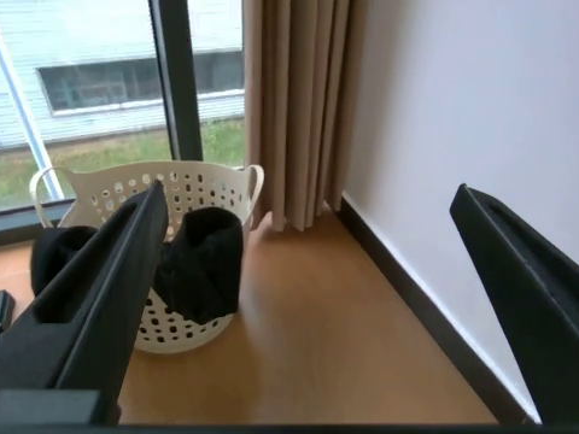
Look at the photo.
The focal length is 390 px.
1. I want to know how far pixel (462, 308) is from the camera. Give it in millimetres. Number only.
858
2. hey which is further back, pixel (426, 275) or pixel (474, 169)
pixel (426, 275)
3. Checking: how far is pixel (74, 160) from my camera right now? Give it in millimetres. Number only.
1209
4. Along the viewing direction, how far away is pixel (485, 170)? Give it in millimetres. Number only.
719
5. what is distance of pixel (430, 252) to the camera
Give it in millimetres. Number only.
922
